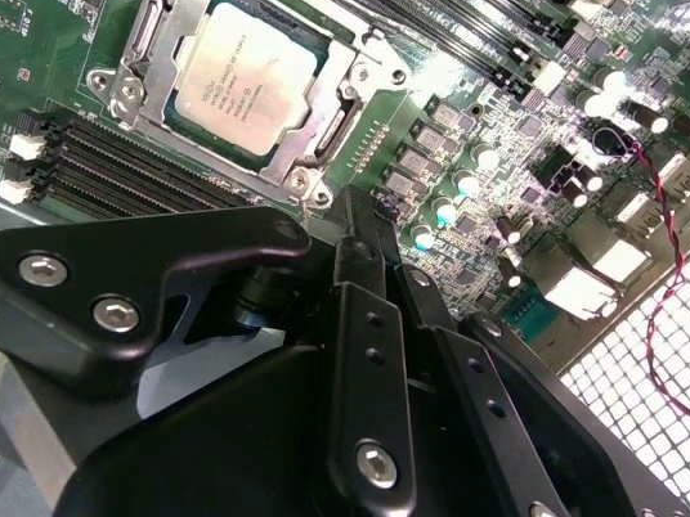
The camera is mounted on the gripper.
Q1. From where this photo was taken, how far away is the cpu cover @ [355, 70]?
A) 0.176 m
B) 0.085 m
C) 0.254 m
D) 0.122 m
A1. A)

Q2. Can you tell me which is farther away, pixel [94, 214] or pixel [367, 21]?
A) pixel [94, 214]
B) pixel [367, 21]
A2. A)

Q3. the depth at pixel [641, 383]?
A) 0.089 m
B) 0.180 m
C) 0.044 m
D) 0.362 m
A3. B)

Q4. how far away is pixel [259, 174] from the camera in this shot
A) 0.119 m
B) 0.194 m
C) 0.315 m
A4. B)

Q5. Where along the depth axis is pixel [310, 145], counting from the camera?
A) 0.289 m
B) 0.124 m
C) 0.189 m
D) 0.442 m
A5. C)

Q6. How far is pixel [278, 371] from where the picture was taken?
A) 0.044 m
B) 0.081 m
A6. B)

